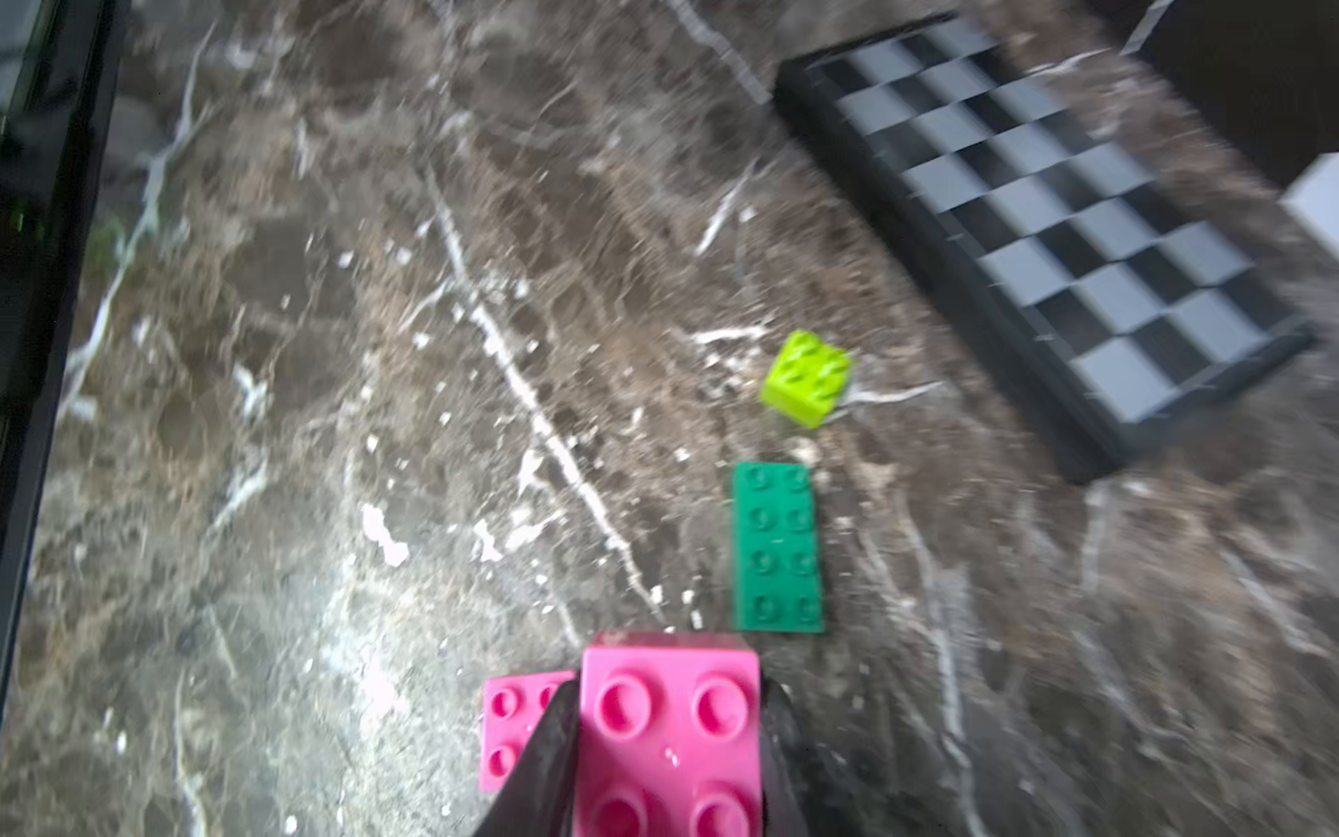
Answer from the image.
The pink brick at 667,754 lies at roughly 0.08 m from the camera.
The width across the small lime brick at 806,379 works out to 0.03 m.
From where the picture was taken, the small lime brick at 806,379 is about 0.22 m away.
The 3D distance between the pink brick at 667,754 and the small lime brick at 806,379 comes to 0.17 m.
